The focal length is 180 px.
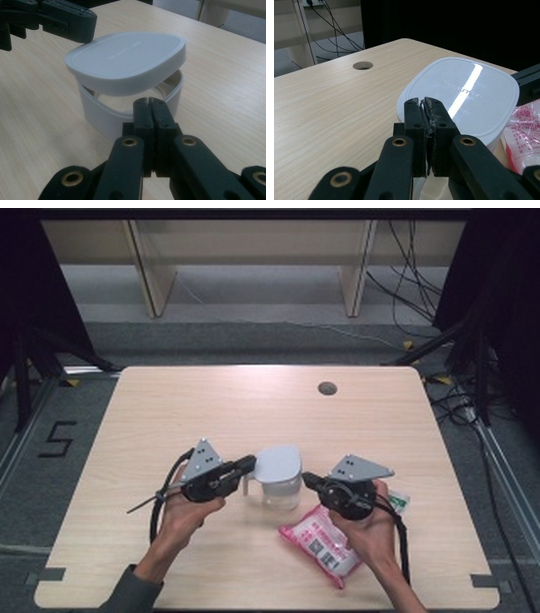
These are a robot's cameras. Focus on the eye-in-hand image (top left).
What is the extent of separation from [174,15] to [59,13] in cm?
44.0

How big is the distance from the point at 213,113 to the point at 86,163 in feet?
0.590

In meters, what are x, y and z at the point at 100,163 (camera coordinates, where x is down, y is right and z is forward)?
(0.070, -0.036, 0.199)

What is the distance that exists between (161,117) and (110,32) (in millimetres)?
387

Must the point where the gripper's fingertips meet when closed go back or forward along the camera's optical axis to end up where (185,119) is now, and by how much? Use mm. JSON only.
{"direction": "forward", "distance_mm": 132}

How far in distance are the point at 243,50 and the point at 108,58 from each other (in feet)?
1.180

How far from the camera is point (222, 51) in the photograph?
37.4cm

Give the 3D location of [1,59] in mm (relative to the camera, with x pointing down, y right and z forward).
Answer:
(-78, -254, 343)

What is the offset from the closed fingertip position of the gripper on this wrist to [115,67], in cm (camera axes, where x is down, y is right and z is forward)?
(-2.6, -1.8, -0.5)

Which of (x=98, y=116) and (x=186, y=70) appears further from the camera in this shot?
(x=186, y=70)

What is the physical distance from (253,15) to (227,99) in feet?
5.118

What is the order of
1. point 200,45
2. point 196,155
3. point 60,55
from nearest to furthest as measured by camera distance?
point 196,155
point 60,55
point 200,45

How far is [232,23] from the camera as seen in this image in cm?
205.4

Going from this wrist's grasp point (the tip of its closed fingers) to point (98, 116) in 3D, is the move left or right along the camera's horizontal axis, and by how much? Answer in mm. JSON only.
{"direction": "left", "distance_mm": 30}

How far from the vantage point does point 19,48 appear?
370 mm

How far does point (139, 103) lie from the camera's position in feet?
0.337

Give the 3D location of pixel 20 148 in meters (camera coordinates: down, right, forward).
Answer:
(0.057, -0.133, 0.210)

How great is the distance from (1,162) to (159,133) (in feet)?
0.681

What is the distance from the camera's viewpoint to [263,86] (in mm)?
296

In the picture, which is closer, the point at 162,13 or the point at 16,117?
the point at 16,117

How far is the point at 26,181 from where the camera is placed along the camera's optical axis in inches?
7.25

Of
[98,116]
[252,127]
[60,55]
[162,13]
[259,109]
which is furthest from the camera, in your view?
[162,13]

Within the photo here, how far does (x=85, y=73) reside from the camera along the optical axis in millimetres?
122

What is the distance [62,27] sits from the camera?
0.480 feet

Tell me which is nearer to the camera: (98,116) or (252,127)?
(98,116)

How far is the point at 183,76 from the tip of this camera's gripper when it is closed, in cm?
22.0

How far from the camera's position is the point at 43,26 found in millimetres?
145
